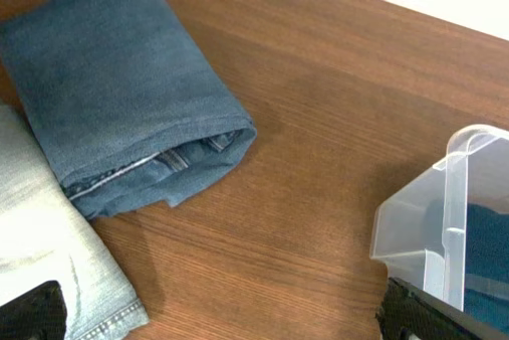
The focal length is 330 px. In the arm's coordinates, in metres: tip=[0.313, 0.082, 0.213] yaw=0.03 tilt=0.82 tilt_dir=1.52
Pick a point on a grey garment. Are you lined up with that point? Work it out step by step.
Grey garment: at (141, 122)
Going straight down, the gripper lands at: (203, 303)
Gap right in the picture ≈ -0.063 m
Gap up in the picture ≈ 0.152 m
Picture right, in the arm's axes = (cos(yaw), sin(yaw)) = (cos(0.03), sin(0.03)) = (1.000, 0.030)
Picture up, in the arm's axes = (-sin(yaw), cos(yaw)) = (-0.030, 1.000)
Move = gap right × picture right + gap up × picture up = -0.063 × (1.000, 0.030) + 0.152 × (-0.030, 1.000) = (-0.068, 0.150) m
New position = tip + move = (0.313, 0.082) + (-0.068, 0.150) = (0.245, 0.232) m
Distance to move = √((-0.068)² + 0.150²) = 0.165 m
Lined up (within 0.02 m)? 0.165 ≥ 0.02, so no
